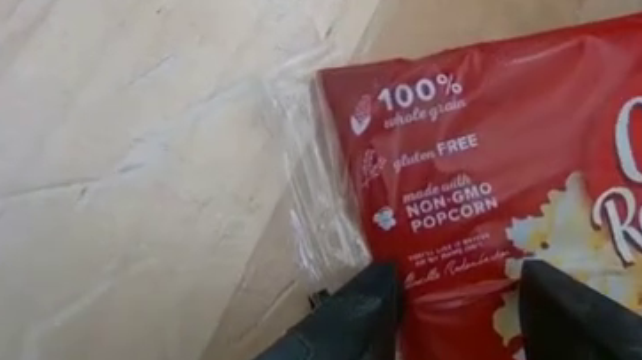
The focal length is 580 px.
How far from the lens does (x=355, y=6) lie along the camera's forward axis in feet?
0.35

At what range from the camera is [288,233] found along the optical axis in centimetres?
9.5

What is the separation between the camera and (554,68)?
10.9 cm

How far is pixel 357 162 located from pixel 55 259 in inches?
1.90

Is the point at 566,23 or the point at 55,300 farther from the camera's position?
the point at 566,23

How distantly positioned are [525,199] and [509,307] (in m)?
0.02

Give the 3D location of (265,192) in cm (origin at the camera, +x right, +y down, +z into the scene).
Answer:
(-0.9, 0.2, 9.5)

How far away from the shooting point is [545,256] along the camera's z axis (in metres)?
0.10

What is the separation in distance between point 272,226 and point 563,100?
6.2 cm

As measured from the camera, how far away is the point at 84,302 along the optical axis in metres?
0.09

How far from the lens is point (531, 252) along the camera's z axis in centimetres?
10.5

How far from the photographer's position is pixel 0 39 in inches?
3.44

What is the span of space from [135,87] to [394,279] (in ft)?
0.17

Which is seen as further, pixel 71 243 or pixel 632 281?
pixel 632 281

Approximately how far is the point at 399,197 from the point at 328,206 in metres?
0.01

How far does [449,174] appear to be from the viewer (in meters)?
0.10

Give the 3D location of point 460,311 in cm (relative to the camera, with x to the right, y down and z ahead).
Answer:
(2.5, 2.4, 10.2)

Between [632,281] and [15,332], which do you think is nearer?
[15,332]

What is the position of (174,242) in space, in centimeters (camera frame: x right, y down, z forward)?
(-2.1, 0.9, 9.0)

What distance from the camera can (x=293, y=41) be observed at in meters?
0.10
